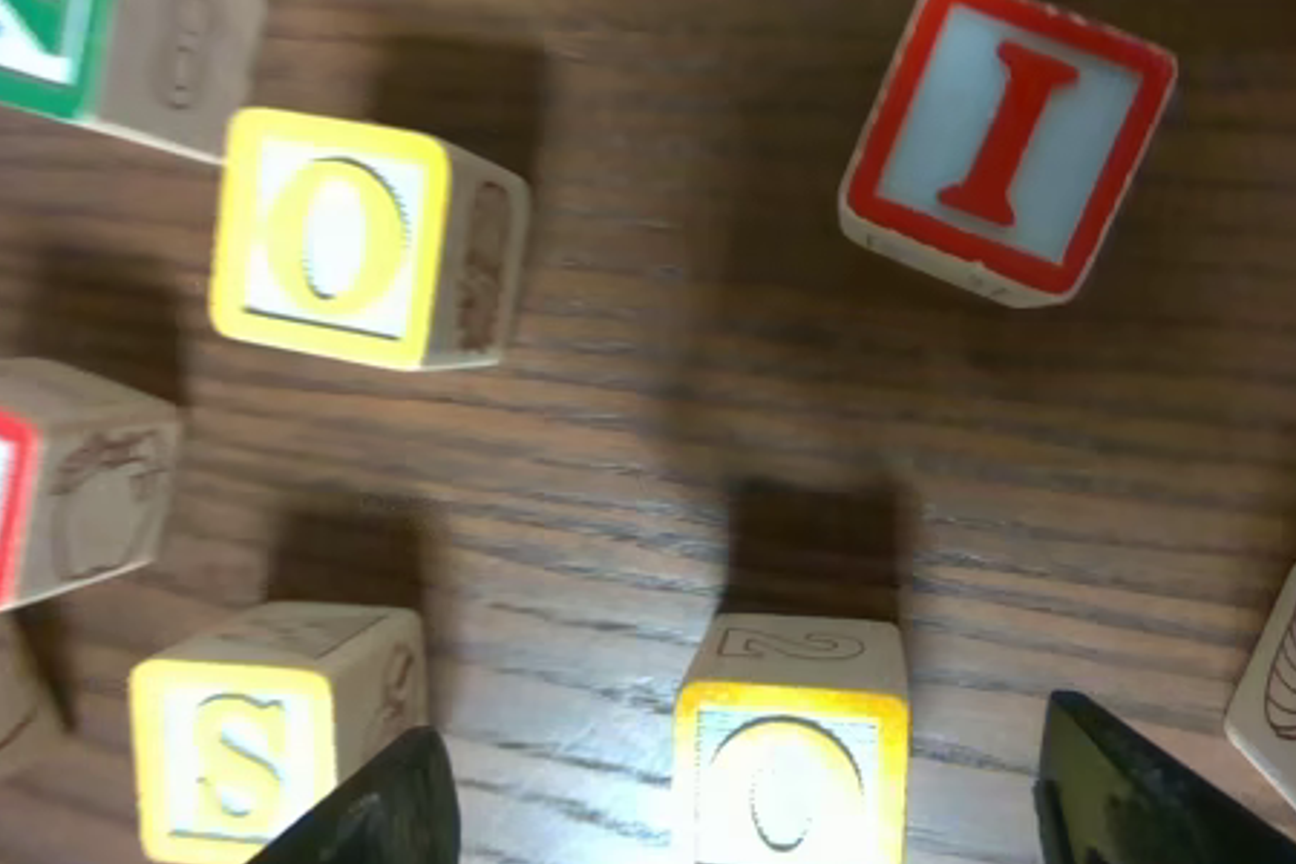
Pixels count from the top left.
Input: What would you say the width of the yellow-faced cube near column 372, row 223 is (centimetres)?
Output: 4.0 centimetres
Input: Tell me the distance between the camera and the yellow-faced cube near column 372, row 223. (Unit: centimetres)
Output: 11.6 centimetres
